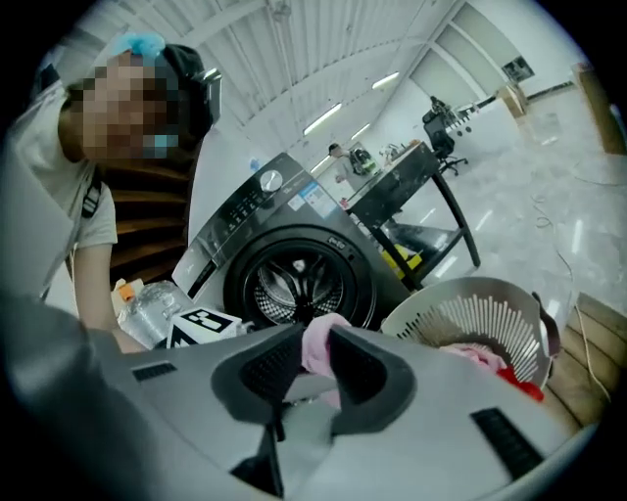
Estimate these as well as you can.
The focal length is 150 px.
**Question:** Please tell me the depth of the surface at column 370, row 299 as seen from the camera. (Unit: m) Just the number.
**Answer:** 0.474

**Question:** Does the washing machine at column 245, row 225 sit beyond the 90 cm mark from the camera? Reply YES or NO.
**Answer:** NO

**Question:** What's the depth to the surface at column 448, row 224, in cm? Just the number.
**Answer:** 124.3

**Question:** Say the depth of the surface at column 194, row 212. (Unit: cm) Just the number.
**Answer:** 146.7

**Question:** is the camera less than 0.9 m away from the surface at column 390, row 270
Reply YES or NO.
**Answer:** YES

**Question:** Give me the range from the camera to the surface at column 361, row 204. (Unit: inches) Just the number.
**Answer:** 22.4

